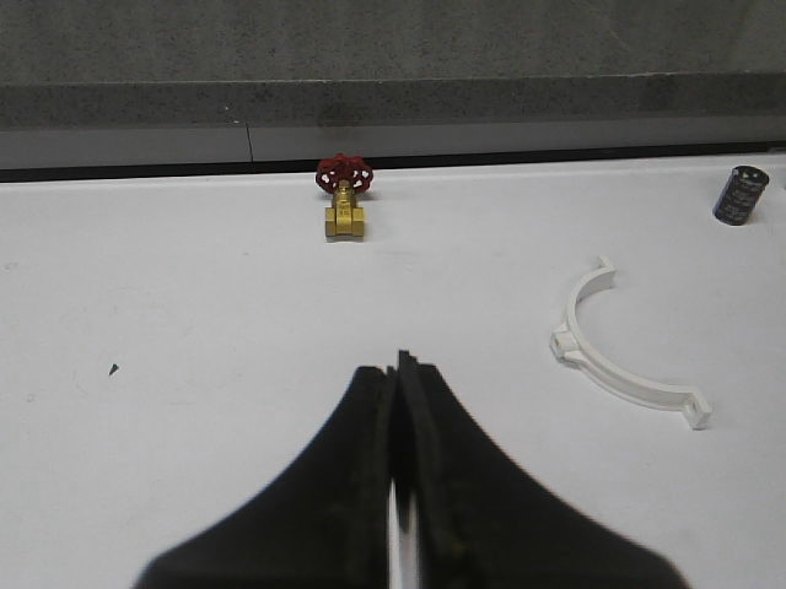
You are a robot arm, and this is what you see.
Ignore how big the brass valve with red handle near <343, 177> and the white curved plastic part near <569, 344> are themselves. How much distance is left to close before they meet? Approximately 18 centimeters.
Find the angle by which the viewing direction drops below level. Approximately 46°.
